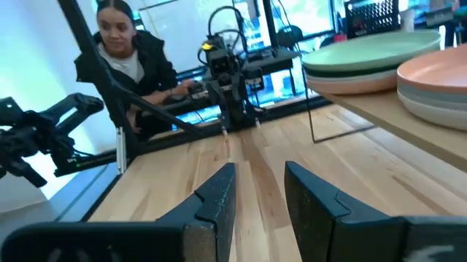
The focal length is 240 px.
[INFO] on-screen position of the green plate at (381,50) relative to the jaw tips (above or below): above
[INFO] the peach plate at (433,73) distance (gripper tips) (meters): 0.301
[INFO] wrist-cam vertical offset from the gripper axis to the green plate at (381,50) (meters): up: 0.044
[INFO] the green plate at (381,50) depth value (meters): 0.426
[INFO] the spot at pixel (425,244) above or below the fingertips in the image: below
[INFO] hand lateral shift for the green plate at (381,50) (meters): right: 0.249
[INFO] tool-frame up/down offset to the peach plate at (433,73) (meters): up: 0.022
